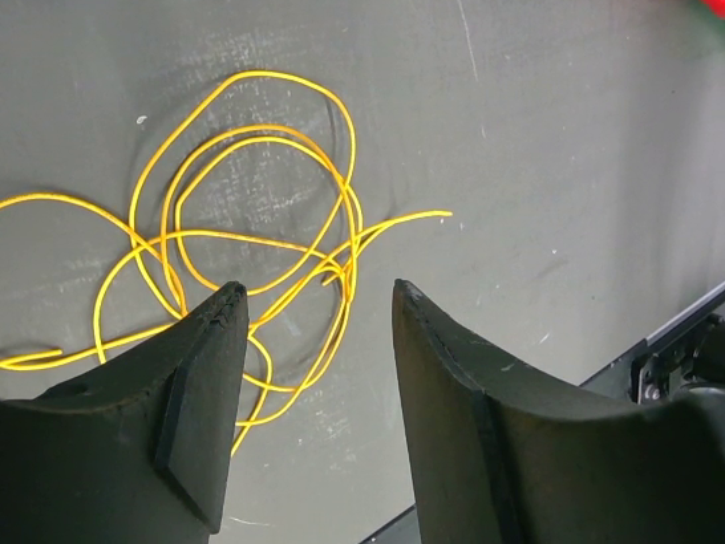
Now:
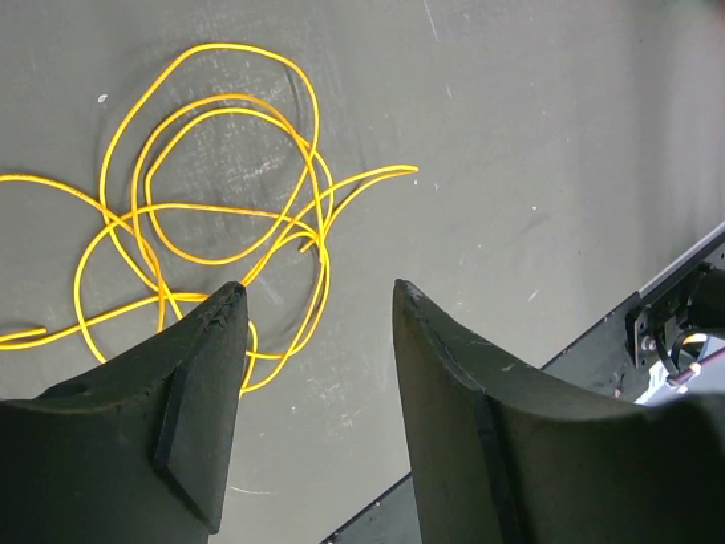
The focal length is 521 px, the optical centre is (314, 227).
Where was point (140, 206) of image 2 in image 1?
[168, 231]
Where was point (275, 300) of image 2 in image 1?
[293, 331]
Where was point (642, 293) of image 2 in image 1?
[649, 341]
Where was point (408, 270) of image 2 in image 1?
hidden
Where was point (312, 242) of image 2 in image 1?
[336, 276]
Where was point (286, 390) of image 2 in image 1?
[294, 423]
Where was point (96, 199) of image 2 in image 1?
[125, 222]
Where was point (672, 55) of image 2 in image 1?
[701, 107]
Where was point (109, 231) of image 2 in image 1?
[135, 255]
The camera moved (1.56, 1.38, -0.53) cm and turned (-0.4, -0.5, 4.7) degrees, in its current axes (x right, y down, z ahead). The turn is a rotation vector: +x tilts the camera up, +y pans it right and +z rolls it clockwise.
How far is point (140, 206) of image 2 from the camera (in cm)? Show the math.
In image 1: (168, 231)
Lens distortion: small
Corrected for the turn = (168, 231) rotated by (0.4, 0.5, -4.7) degrees = (174, 239)
Parallax in x = 174 - 140 = 34 px
Pixels from centre = 174 - 314 = -140 px
Depth = (focal length × move right - pixels from centre × move ahead) / parallax = (521 × 1.56 - (-140) × (-0.53)) / 34 = (812.76 - 74.2) / 34 = 738.56 / 34 = 21.7 cm
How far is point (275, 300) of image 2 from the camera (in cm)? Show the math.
In image 1: (293, 331)
Lens distortion: small
Corrected for the turn = (293, 331) rotated by (0.4, 0.5, -4.7) degrees = (306, 328)
Parallax in x = 306 - 275 = 31 px
Pixels from centre = 306 - 314 = -8 px
Depth = (focal length × move right - pixels from centre × move ahead) / parallax = (521 × 1.56 - (-8) × (-0.53)) / 31 = (812.76 - 4.24) / 31 = 808.52 / 31 = 26.1 cm
